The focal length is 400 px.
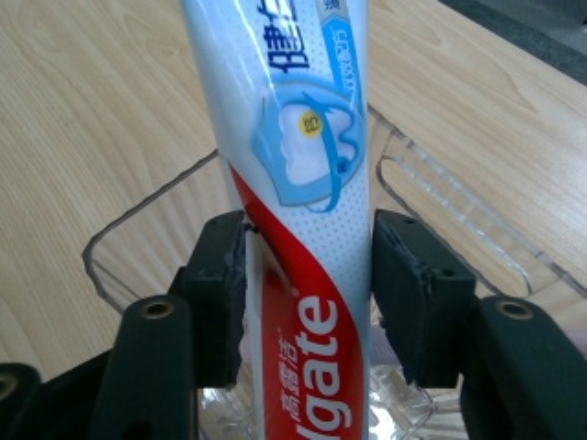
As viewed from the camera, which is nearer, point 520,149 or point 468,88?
point 520,149

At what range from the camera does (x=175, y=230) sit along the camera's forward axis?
0.225 m

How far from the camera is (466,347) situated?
0.241ft

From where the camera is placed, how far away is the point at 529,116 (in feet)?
0.890

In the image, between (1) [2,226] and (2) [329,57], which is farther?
(1) [2,226]

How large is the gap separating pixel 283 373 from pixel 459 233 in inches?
6.55

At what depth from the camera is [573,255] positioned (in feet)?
0.734

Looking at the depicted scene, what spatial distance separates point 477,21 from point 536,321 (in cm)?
146.6

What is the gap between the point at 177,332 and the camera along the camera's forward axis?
0.061m

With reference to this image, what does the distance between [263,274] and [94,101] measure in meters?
0.241

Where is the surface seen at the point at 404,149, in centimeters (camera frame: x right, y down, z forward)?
(7.0, -4.5, 25.6)

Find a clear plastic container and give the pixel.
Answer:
[127, 237]

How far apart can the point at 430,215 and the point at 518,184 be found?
6.1 cm

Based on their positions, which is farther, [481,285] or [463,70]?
[463,70]

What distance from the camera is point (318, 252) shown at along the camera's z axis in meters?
0.089

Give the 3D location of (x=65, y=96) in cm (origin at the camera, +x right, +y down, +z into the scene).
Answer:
(-16.2, -8.8, 27.4)

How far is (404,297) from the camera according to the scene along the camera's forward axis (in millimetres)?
81

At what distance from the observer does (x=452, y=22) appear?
316mm
